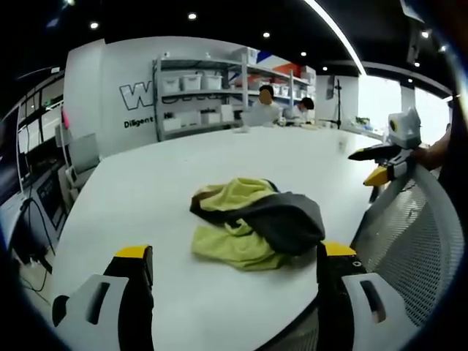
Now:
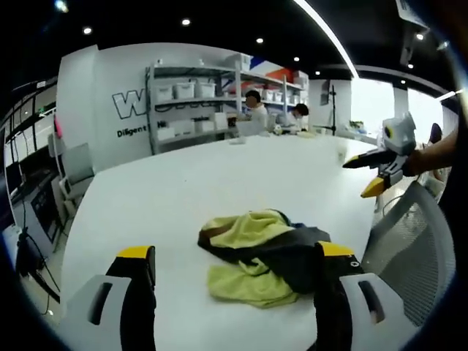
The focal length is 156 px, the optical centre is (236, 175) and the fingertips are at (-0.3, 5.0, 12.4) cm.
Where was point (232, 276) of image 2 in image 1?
[215, 235]
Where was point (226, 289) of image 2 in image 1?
[207, 247]
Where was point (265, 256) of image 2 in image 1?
[249, 216]
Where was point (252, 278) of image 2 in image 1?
[235, 238]
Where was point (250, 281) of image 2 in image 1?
[232, 241]
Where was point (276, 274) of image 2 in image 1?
[259, 235]
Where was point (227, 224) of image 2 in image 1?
[218, 189]
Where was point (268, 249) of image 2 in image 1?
[251, 210]
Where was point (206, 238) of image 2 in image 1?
[197, 202]
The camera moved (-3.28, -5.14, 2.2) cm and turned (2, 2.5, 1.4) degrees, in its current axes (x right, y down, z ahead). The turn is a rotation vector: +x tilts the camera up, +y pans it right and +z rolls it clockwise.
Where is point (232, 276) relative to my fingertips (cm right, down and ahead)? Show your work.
Match in image 1: (215, 235)
Lens distortion: too large to triangulate
Depth by eye ≈ 20.5 cm
Right of the camera ≈ -0.7 cm
Down from the camera ≈ 15.7 cm
Offset = (right, down, depth) - fingertips = (-0.7, 15.7, 20.5) - (-0.3, 5.0, 12.4) = (-0.4, 10.7, 8.1) cm
Is that point where the fingertips would close? no
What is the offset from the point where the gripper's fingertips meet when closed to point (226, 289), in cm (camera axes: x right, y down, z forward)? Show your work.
Match in image 1: (207, 247)
Lens distortion: too large to triangulate
Depth by eye ≈ 18.1 cm
Right of the camera ≈ -1.5 cm
Down from the camera ≈ 16.7 cm
Offset = (right, down, depth) - fingertips = (-1.5, 16.7, 18.1) - (-0.3, 5.0, 12.4) = (-1.2, 11.7, 5.7) cm
Is that point where the fingertips would close? no
